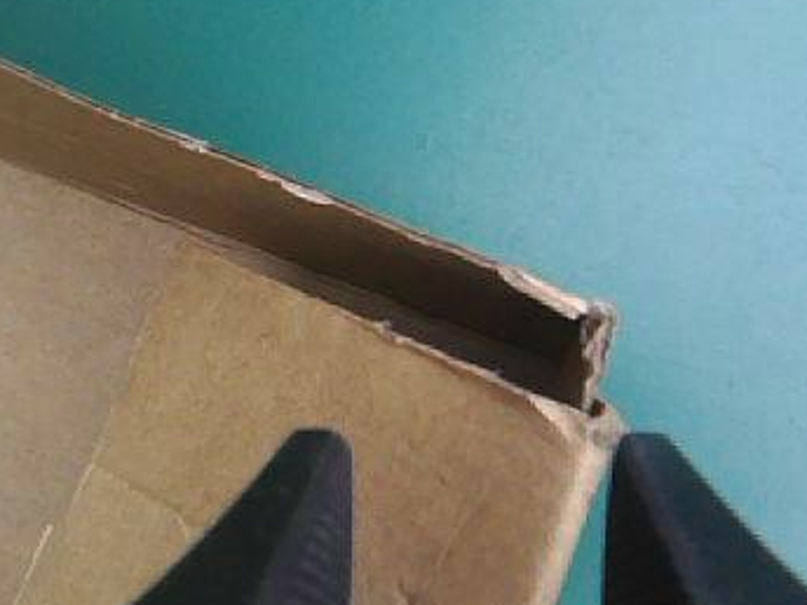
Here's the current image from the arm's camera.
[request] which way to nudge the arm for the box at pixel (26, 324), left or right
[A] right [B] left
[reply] [B]
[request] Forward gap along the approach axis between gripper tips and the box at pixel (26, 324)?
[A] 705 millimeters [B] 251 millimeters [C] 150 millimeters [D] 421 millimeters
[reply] [C]
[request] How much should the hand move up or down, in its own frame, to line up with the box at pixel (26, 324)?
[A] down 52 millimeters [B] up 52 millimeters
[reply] [A]
